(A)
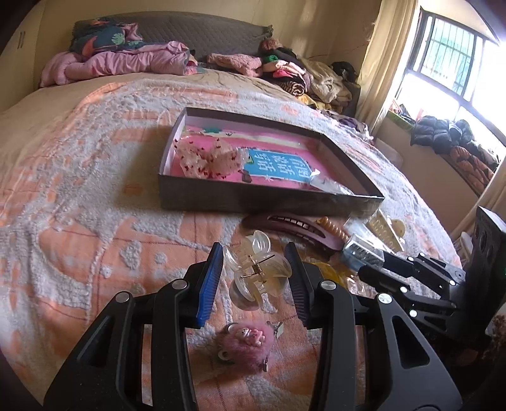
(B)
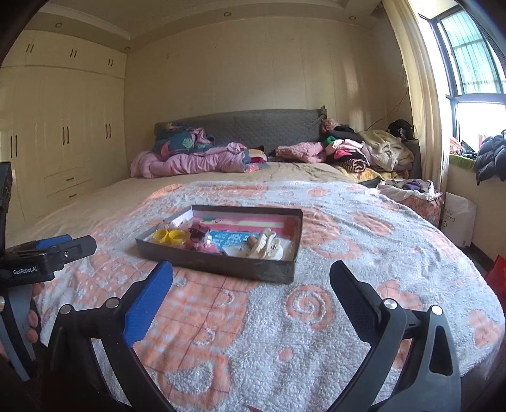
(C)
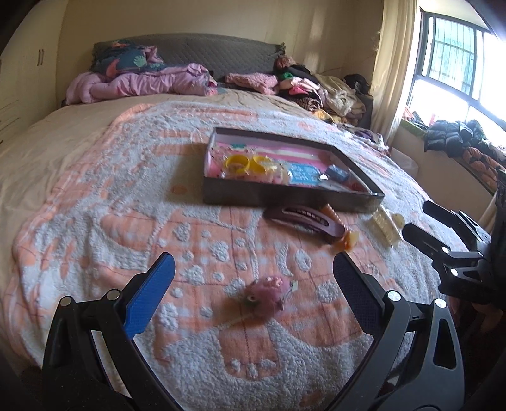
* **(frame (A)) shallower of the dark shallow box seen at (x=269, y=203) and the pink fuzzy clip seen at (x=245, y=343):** The pink fuzzy clip.
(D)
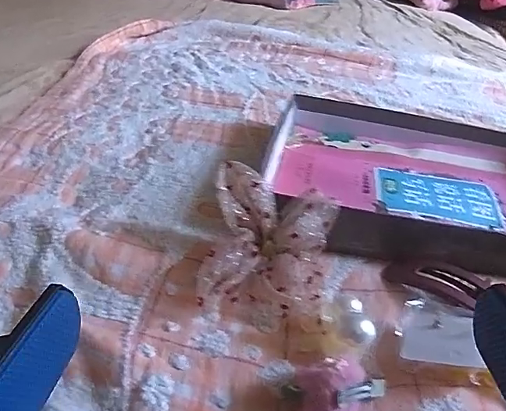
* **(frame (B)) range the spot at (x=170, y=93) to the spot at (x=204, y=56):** 0.687 metres.
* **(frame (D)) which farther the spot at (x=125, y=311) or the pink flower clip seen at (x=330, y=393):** The spot at (x=125, y=311).
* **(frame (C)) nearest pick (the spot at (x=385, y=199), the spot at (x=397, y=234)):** The spot at (x=397, y=234).
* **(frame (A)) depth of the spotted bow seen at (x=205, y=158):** 0.204 metres.
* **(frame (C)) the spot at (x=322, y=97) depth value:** 1.556 metres.
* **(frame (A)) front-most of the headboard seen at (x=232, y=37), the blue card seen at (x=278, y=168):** The blue card.
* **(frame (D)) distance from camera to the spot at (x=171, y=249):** 0.322 metres.
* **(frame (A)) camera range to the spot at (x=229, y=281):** 0.143 metres.
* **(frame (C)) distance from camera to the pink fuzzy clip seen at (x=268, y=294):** 0.139 metres.
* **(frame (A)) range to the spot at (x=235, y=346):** 0.090 metres.
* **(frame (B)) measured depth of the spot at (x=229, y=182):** 0.927 metres.
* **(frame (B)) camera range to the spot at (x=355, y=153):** 1.483 metres.
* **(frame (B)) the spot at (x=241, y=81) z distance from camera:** 2.078 metres.
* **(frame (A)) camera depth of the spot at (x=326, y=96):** 1.496 metres.
